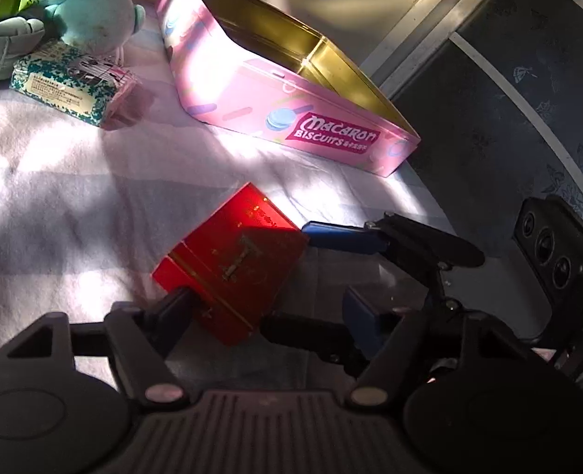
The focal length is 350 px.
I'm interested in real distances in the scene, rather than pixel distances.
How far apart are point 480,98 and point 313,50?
0.35m

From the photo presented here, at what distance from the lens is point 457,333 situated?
0.09m

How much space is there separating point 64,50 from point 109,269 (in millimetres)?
167

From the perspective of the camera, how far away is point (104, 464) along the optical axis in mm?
41

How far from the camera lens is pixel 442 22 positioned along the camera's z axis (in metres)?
0.60

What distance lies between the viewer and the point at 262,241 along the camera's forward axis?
194 millimetres

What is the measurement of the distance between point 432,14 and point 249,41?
0.41 meters

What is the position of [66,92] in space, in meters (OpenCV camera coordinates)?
(-0.136, -0.086, 0.165)

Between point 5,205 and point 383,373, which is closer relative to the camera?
point 383,373

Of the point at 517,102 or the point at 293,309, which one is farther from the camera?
the point at 517,102

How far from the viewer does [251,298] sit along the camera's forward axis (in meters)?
0.17

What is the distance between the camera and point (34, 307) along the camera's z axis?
111 millimetres

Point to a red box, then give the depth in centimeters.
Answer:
(236, 274), 16.8 centimeters

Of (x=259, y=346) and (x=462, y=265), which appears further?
(x=462, y=265)

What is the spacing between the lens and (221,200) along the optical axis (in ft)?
0.73

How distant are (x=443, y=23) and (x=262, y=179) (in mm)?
635

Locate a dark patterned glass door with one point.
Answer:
[555, 99]

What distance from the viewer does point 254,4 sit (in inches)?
17.92

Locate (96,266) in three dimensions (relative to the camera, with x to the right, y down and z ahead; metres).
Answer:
(-0.089, 0.015, 0.141)
